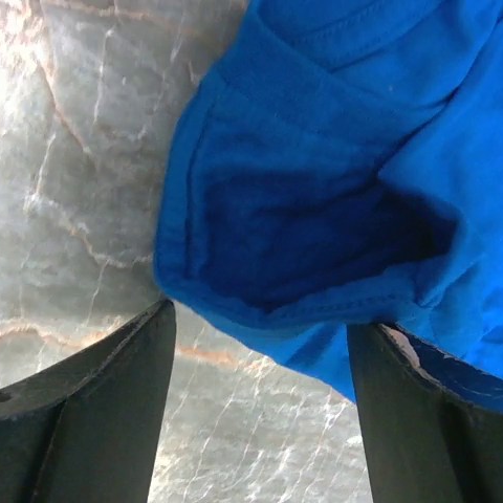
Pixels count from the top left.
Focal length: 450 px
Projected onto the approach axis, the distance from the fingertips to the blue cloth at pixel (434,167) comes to 0.03 meters.
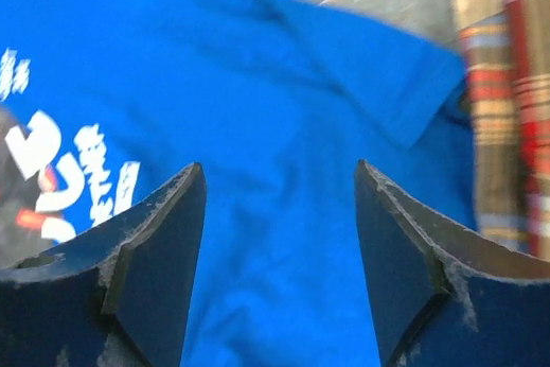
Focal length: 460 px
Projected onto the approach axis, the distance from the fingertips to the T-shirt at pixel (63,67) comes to 0.13 meters.
